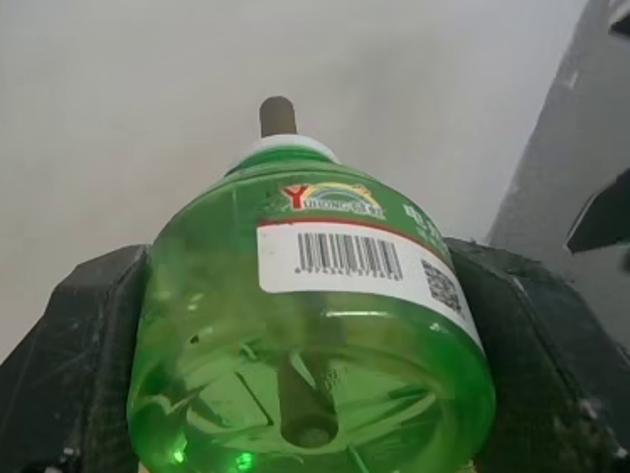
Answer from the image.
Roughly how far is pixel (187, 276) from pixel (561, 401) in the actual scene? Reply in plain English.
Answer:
Around 4.1 centimeters, point to point.
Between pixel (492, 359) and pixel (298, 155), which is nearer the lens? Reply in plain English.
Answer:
Pixel (492, 359) is closest.
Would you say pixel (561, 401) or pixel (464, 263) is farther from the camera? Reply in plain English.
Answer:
Pixel (464, 263) is farther.
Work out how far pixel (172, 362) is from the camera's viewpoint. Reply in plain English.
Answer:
Its depth is about 7.1 centimeters.
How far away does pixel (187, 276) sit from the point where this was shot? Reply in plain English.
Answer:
Maybe 7.6 centimeters.
